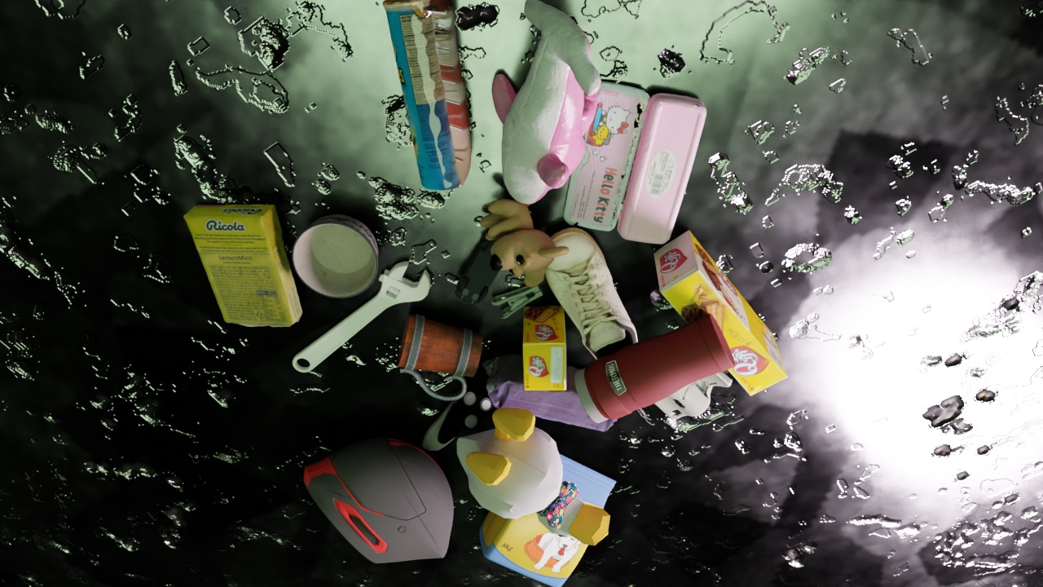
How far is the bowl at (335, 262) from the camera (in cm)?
103.1
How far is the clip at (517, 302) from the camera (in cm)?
109.2
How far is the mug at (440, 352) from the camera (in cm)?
110.6
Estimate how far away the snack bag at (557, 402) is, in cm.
113.1
